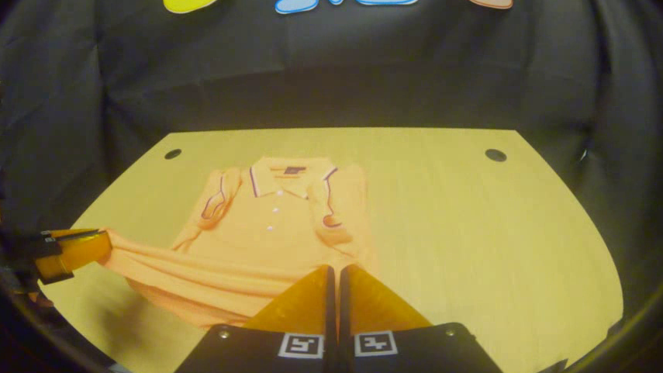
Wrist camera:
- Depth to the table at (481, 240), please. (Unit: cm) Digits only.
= 32.1
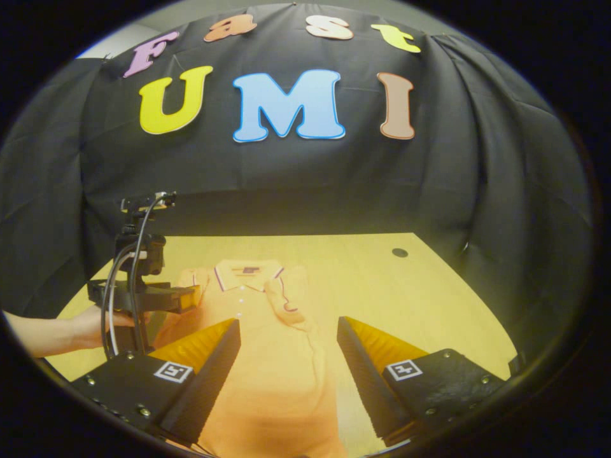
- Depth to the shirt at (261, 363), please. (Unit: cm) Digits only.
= 25.4
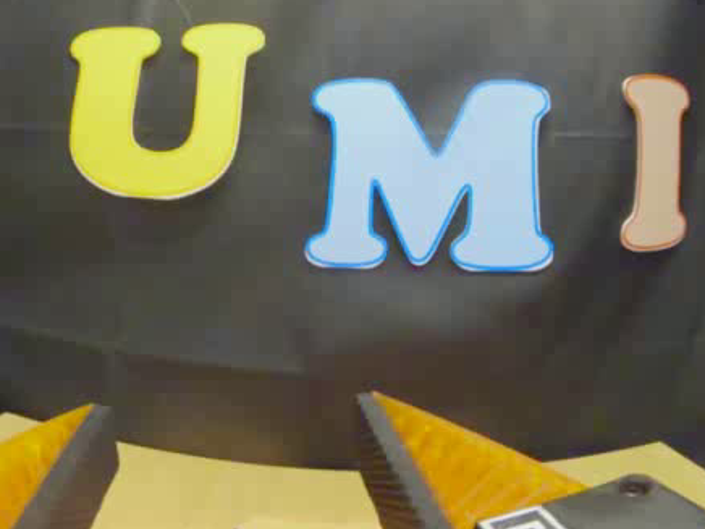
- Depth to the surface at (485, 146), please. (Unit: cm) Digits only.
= 71.7
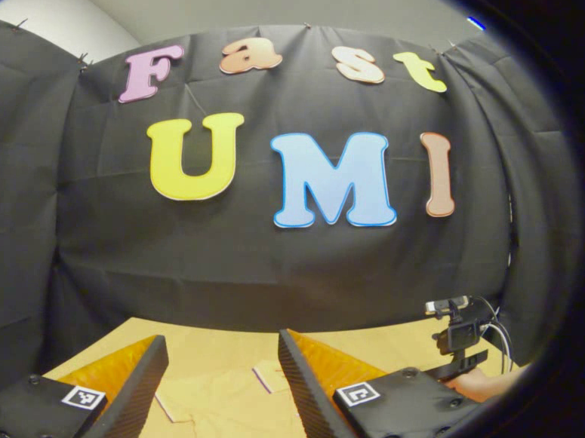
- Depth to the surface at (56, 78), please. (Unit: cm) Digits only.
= 55.9
